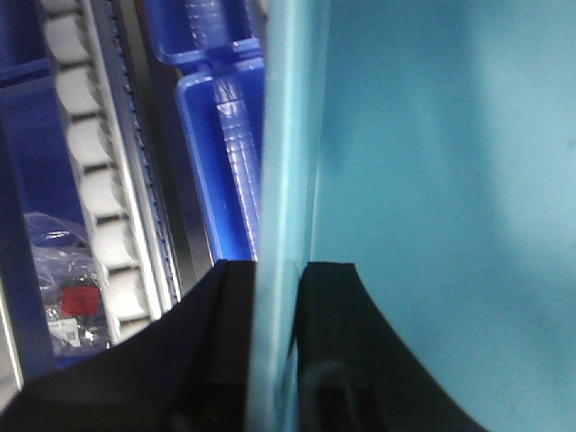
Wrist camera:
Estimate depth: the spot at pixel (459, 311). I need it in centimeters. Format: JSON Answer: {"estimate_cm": 18.1}
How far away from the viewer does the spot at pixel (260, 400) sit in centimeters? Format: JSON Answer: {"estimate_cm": 7.8}
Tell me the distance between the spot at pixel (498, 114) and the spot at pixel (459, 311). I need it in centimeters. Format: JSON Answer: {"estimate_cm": 8.1}
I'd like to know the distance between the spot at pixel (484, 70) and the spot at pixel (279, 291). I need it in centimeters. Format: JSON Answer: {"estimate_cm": 14.3}
